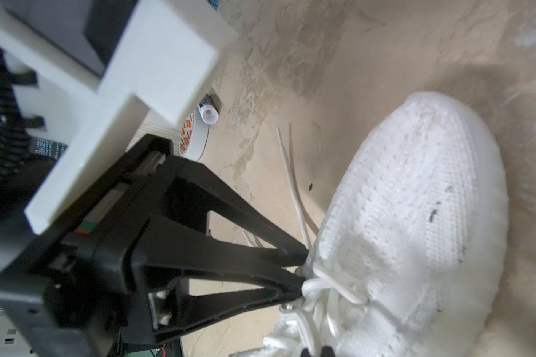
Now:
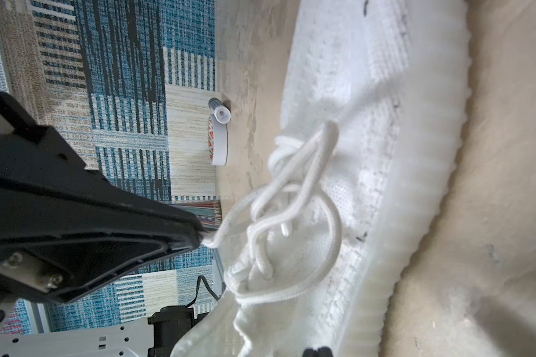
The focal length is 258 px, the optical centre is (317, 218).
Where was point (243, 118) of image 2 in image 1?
[235, 135]
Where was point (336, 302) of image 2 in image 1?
out of view
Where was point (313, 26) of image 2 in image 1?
[370, 175]
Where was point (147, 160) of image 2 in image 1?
hidden
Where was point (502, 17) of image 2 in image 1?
[528, 271]
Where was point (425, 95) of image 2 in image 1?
[463, 311]
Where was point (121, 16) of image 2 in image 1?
out of view
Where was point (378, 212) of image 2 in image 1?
out of view
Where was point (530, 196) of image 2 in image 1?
out of view
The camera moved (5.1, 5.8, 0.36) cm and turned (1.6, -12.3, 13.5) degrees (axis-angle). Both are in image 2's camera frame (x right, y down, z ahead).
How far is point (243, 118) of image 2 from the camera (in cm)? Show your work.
In image 1: (235, 135)
Lens distortion: small, but non-square pixels can throw off triangulation
Depth ~ 37.2 cm
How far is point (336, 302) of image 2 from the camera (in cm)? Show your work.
In image 1: out of view, so can't triangulate
Depth ~ 11.6 cm
